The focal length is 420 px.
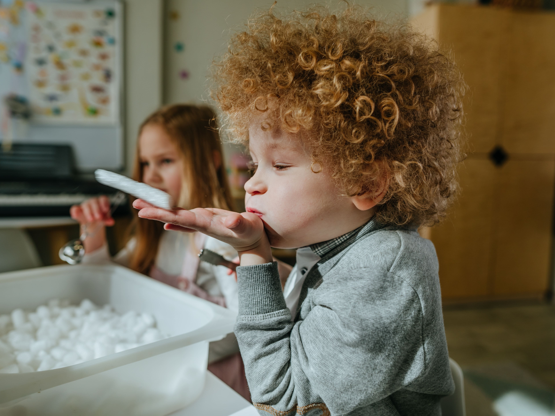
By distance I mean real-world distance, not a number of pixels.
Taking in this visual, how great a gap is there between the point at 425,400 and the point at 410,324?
0.51 ft

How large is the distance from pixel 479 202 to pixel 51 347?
2511 mm

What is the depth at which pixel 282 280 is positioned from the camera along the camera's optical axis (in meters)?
0.70

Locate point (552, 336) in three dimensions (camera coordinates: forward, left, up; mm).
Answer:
(2219, -1421, -663)

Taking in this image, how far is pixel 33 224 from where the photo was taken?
6.08ft

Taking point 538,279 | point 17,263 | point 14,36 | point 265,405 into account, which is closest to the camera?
point 265,405

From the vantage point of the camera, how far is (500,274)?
2.69 meters

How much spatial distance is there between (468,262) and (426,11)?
59.6 inches

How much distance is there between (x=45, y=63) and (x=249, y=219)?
7.80ft

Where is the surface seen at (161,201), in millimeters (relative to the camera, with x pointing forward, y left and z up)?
(378, 104, 6)

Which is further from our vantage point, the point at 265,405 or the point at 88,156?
the point at 88,156

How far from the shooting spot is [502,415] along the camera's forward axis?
0.70 m

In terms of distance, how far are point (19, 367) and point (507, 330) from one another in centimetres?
236

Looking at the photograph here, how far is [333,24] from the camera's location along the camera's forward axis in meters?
0.49

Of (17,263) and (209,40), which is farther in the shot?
(209,40)

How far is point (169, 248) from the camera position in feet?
3.44

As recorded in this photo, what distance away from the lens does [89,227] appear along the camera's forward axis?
1.02 meters

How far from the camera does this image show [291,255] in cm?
177

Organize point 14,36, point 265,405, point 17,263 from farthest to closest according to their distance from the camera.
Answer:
1. point 14,36
2. point 17,263
3. point 265,405

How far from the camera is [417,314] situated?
1.45 ft

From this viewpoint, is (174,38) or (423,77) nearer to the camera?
(423,77)

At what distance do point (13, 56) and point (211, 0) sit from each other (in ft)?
3.68

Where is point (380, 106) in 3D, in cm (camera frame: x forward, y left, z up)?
(46, -11, 11)
